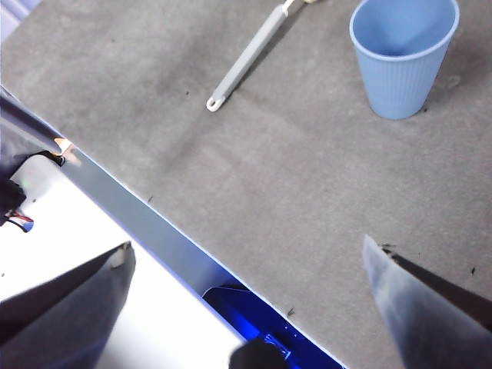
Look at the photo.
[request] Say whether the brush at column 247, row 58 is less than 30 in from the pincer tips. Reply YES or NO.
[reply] YES
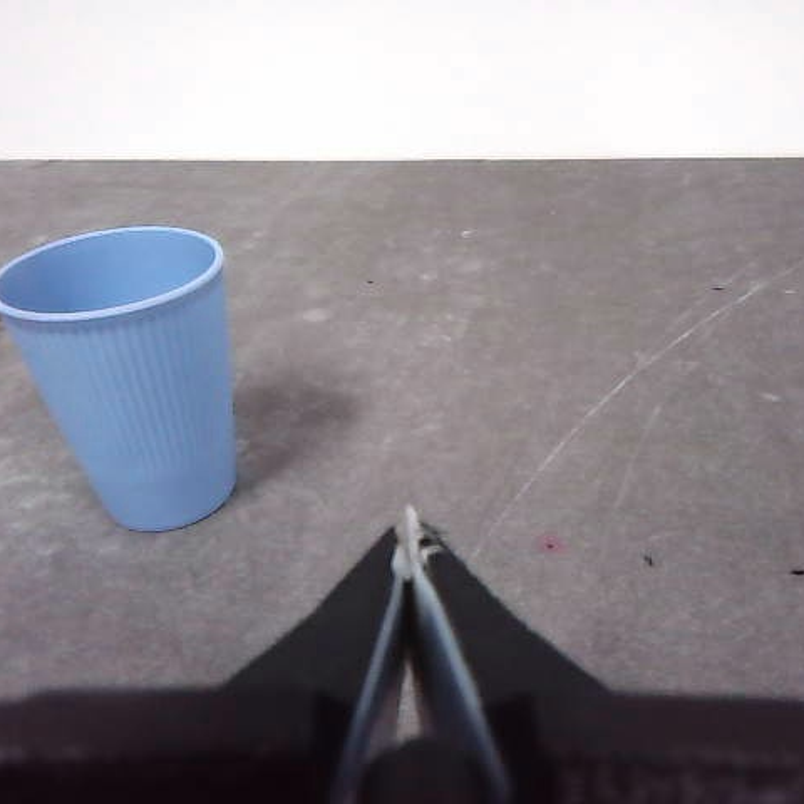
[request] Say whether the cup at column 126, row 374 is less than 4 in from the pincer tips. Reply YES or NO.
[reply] NO
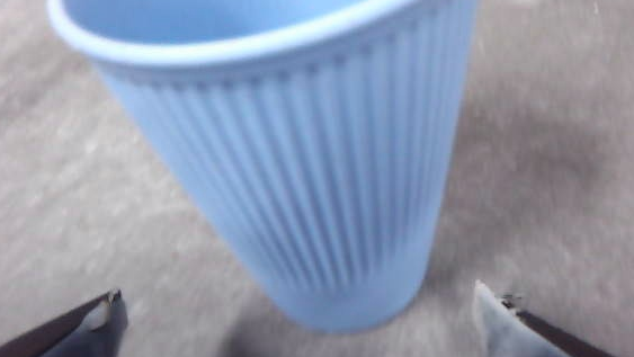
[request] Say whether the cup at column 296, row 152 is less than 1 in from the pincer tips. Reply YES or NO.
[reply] NO
